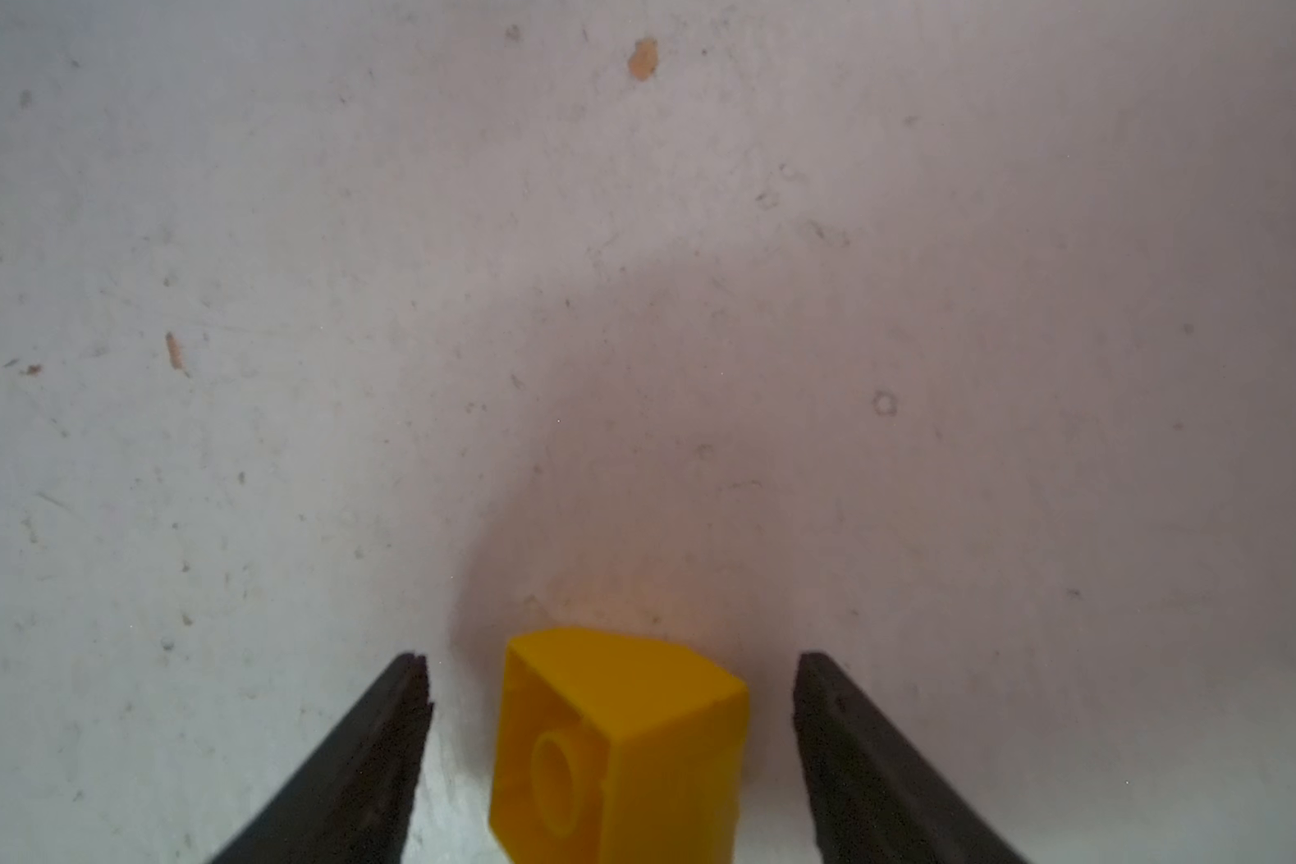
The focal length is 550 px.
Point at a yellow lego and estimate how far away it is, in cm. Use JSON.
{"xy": [621, 718], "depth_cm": 7.9}
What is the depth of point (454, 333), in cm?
10.8
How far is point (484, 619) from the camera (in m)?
0.11
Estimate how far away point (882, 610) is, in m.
0.10
